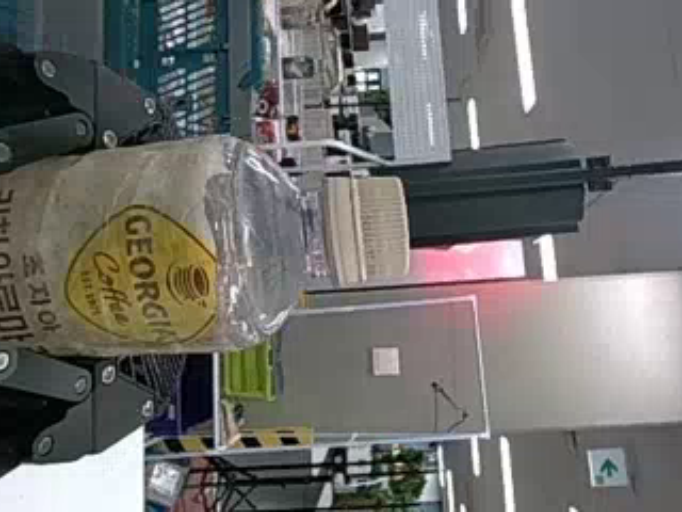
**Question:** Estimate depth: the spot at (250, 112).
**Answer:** About 0.56 m.

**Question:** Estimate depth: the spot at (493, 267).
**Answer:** About 2.24 m.

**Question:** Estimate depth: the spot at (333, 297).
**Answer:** About 2.28 m.

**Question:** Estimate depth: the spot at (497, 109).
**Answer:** About 5.06 m.

